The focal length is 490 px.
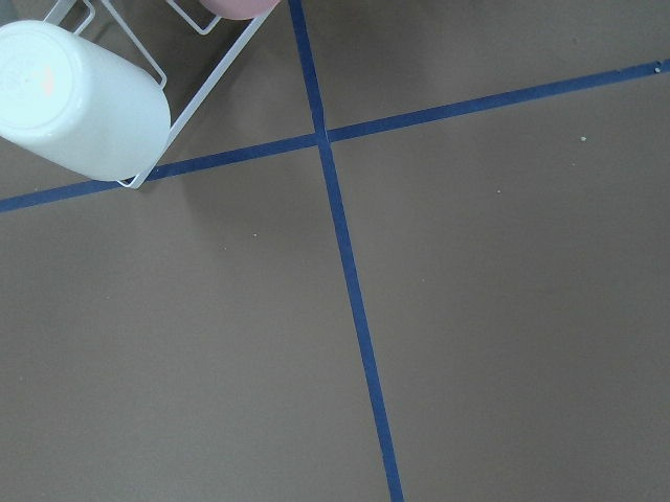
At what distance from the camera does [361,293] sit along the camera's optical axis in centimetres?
38.2

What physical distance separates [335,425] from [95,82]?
291 millimetres

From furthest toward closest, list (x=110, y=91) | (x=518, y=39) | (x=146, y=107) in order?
(x=518, y=39), (x=146, y=107), (x=110, y=91)

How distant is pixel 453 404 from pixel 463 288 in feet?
0.302

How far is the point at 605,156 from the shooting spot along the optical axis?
0.375 metres

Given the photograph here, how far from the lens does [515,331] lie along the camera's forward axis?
38.1 cm

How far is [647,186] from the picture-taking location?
0.375m

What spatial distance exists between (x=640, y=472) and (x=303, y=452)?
0.268 meters

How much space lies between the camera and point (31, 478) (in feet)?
1.284

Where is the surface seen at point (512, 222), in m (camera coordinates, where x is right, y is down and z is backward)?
(0.137, -0.025, -0.378)

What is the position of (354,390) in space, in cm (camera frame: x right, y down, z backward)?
(1.5, 10.8, -38.5)

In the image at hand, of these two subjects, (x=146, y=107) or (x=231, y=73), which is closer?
(x=146, y=107)

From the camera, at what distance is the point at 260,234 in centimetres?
38.2

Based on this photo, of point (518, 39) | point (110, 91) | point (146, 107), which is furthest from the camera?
point (518, 39)

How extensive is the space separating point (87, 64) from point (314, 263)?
0.684 ft

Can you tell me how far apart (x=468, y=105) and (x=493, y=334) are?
0.179 metres

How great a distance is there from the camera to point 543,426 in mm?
383

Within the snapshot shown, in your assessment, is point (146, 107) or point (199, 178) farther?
point (199, 178)

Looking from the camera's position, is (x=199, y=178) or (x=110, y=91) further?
(x=199, y=178)

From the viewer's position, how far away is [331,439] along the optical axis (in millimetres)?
386

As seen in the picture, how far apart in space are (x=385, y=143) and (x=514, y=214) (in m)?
0.114

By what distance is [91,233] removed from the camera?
38.4 centimetres

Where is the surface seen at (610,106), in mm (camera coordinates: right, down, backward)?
(212, -114, -374)
